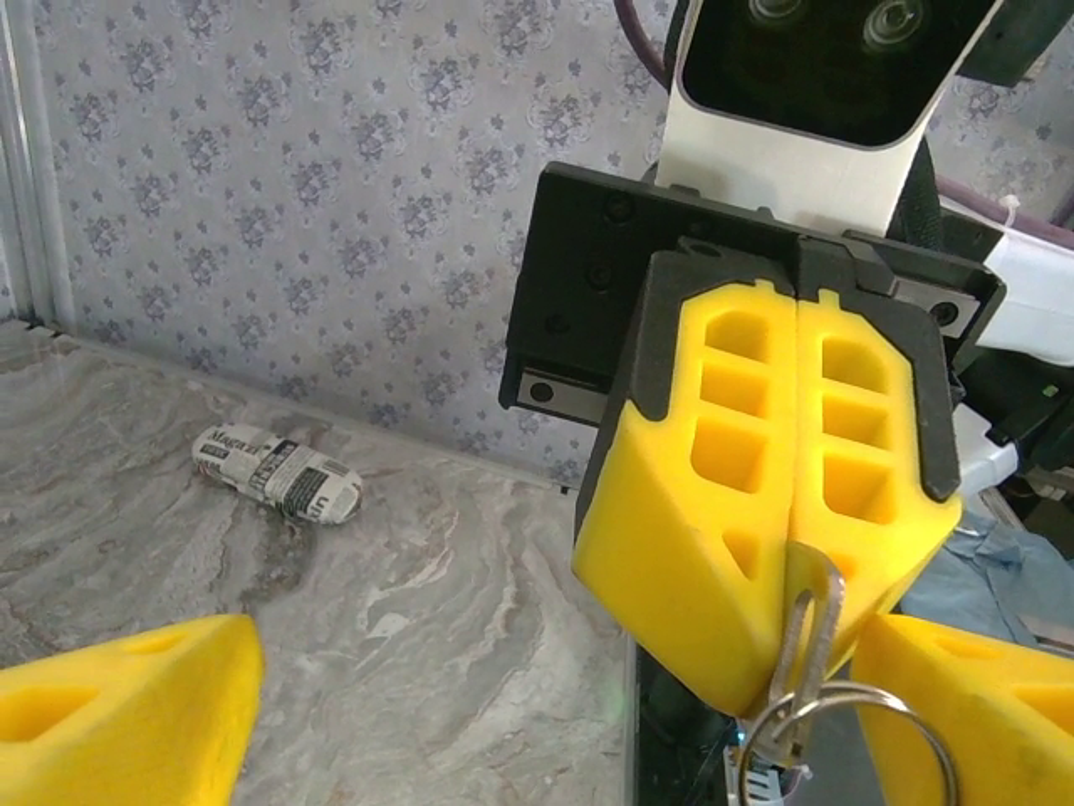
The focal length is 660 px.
Q1. If you were moving the thin silvery metal key at 809,613 instead, would you move it left or right, as the camera sees it, to put it dead centre?
A1. left

Q2. If a flash went off at the camera, which object would its light reach last, the thin silvery metal key at 809,613 or the crumpled printed paper wad at 277,474?
A2. the crumpled printed paper wad

